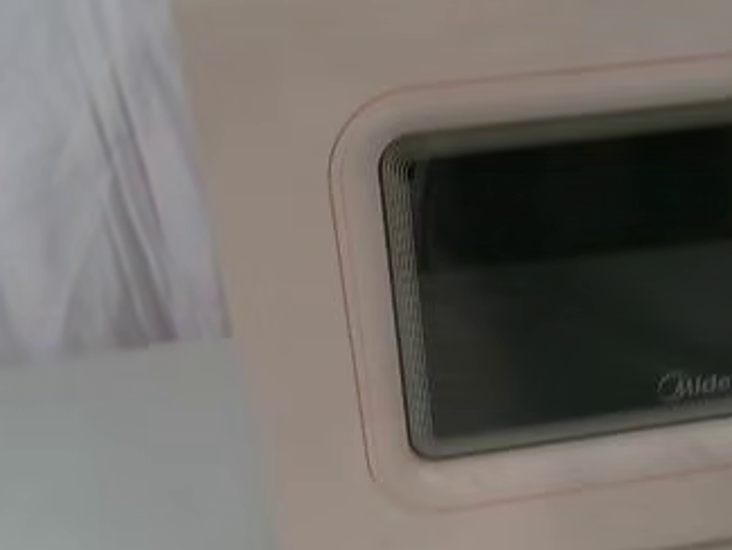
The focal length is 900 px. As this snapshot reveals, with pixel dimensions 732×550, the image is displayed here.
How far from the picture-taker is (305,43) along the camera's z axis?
26.1cm

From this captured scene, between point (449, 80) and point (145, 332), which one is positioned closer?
point (449, 80)

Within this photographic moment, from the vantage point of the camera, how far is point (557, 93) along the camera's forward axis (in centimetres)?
27.4

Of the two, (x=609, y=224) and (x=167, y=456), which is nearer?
(x=609, y=224)

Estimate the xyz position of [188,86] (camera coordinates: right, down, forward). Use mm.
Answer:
(-50, -54, 263)

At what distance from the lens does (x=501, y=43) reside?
0.266 metres

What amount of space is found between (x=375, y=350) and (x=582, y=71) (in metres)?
0.115

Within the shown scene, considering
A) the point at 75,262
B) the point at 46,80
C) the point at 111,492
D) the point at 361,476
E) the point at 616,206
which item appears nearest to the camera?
the point at 616,206

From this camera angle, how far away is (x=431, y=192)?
0.288 meters

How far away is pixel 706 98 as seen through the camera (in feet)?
0.920

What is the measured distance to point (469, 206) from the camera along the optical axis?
292 millimetres

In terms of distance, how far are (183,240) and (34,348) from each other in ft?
0.464

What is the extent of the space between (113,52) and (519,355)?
1.314ft

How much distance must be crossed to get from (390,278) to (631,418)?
0.380ft

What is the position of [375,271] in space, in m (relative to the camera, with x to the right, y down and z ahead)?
(0.003, -0.001, 0.294)

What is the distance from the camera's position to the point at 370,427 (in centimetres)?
32.0

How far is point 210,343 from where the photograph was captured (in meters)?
0.613

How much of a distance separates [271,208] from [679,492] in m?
0.200

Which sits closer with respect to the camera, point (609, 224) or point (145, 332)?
point (609, 224)

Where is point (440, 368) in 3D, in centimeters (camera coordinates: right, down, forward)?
(2.7, 3.4, 31.9)

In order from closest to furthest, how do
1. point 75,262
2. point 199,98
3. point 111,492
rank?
1. point 199,98
2. point 111,492
3. point 75,262

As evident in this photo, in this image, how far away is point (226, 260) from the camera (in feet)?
0.939

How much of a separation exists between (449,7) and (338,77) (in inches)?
1.49
